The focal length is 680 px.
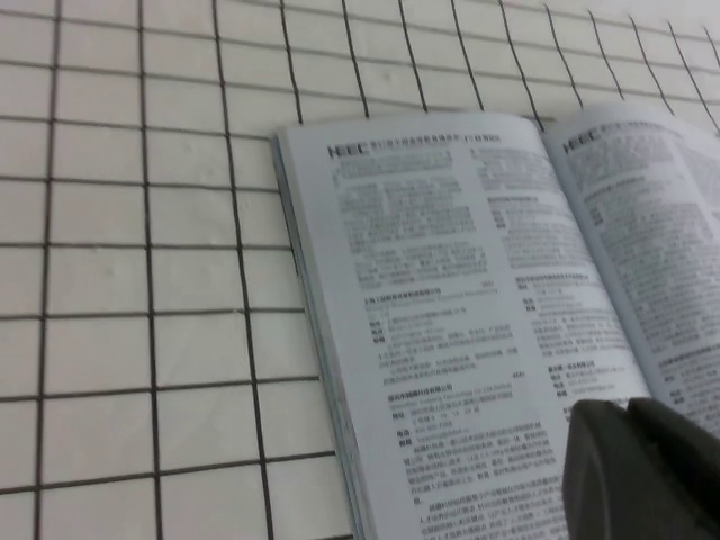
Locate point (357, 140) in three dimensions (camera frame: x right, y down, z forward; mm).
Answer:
(1, -89, 434)

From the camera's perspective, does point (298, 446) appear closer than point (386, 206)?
Yes

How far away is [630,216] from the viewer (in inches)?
18.18

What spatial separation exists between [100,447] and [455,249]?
0.226m

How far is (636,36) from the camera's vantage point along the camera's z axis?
62.2 centimetres

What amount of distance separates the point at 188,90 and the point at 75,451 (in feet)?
0.734

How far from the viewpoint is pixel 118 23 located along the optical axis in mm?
421

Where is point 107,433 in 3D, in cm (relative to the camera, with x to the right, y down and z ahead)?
(-11.1, 6.9, 30.6)

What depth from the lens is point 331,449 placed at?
33.9cm

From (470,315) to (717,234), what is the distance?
0.210 metres

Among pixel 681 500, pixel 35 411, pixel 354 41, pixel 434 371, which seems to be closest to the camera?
pixel 681 500

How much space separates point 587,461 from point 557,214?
37.9 centimetres

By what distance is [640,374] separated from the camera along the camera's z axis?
1.363 feet

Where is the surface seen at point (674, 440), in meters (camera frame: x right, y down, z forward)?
(0.044, 0.022, 0.094)

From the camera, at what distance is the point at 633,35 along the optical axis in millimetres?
621

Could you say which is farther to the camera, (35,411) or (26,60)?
(26,60)

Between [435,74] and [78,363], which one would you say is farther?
[435,74]

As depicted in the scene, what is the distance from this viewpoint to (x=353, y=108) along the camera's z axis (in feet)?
1.498

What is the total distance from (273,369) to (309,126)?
0.541 ft

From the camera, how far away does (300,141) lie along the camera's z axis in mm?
417

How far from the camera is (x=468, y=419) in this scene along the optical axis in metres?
0.361

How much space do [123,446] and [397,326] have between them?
6.07 inches

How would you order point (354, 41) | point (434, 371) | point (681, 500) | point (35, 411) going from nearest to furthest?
point (681, 500) < point (35, 411) < point (434, 371) < point (354, 41)
